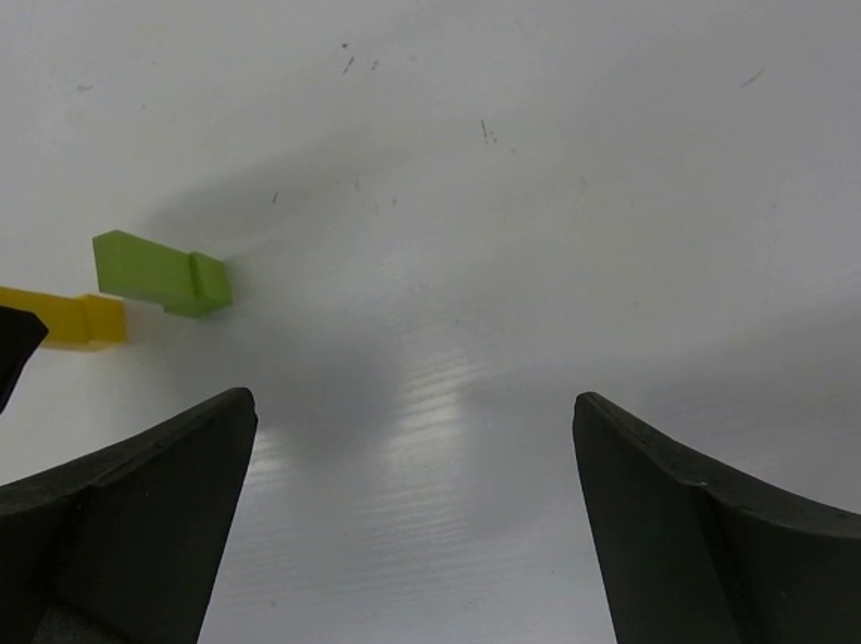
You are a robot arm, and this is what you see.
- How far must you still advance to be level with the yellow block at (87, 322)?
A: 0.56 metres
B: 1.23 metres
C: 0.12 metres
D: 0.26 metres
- C
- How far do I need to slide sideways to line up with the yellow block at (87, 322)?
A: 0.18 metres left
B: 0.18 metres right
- A
